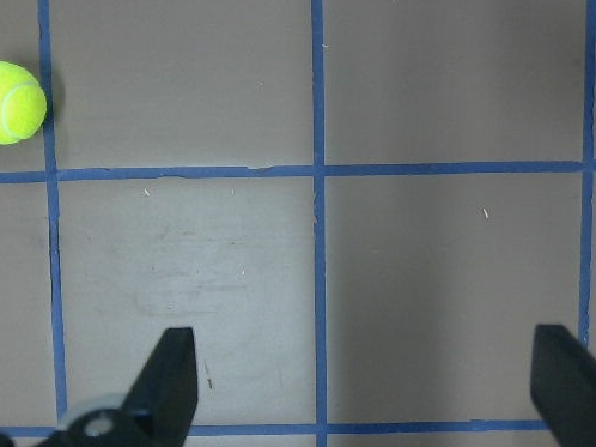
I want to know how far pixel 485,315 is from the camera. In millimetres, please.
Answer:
Approx. 499mm.
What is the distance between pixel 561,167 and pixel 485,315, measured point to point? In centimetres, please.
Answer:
Approx. 15.1cm.
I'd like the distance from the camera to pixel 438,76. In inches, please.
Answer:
Approx. 19.4in.
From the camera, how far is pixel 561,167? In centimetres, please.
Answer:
Approx. 49.3cm.
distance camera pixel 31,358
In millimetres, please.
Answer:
Approx. 514mm.
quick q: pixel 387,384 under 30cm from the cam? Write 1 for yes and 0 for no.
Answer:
0
